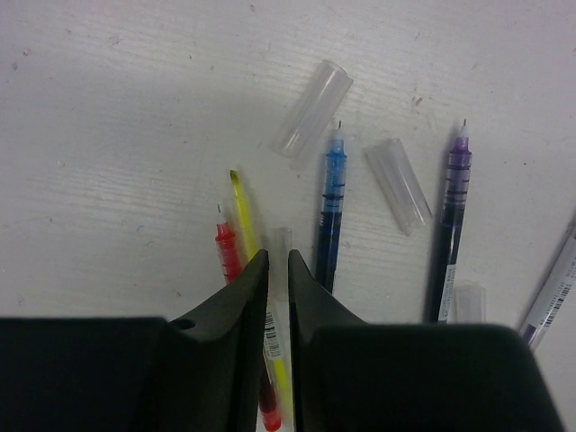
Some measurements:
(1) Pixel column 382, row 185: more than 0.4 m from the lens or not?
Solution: no
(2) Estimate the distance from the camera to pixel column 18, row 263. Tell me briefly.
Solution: 0.157 m.
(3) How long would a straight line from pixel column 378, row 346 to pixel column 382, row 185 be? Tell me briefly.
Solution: Around 0.132 m.
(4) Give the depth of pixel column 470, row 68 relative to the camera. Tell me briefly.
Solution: 0.148 m or so.
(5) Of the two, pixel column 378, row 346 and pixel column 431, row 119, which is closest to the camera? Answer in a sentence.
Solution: Pixel column 378, row 346 is nearer.
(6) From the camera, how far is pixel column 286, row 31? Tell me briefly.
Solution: Approximately 0.139 m.
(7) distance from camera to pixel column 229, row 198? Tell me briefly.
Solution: Looks like 0.155 m.
